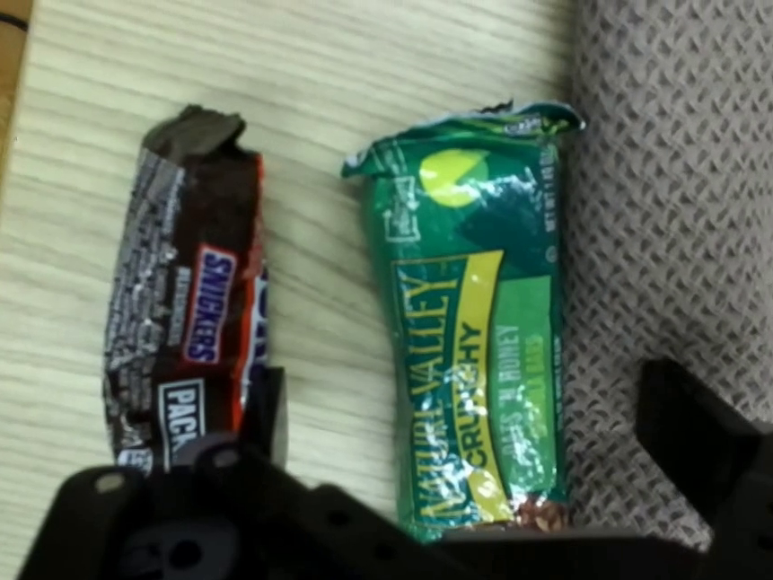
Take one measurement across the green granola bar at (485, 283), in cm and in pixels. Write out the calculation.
Real size ~ 9.4 cm
Edge pixels: (457, 116), (522, 503)
Apparent size = sqrt((522 - 457)**2 + (503 - 116)**2) = 392 px
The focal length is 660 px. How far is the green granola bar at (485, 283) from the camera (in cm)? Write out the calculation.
Depth = focal length * real size / apparent size = 660 * 9.4 / 392 = 15.8 cm
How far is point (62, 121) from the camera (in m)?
0.156
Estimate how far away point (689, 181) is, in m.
0.146
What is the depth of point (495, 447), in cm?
15.8
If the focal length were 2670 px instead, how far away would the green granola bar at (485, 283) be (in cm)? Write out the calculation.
Depth = focal length * real size / apparent size = 2670 * 9.4 / 392 = 64.0 cm
